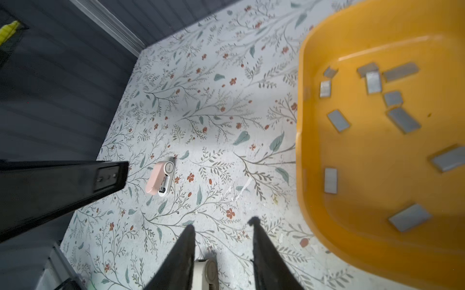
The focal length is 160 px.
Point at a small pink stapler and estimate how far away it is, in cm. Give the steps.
Position in the image: (158, 183)
Opposite edges: (150, 175), (171, 180)
Span in pixels = √((171 - 150)² + (180 - 175)²) = 22 px
Physical span ≈ 4.2 cm
Distance = focal length × physical span / span in pixels = 160 × 4.2 / 22 = 30.5 cm
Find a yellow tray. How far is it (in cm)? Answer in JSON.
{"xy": [390, 32], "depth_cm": 19.3}
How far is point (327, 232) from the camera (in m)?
0.140
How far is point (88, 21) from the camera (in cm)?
58.1
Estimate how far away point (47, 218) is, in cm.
10.4
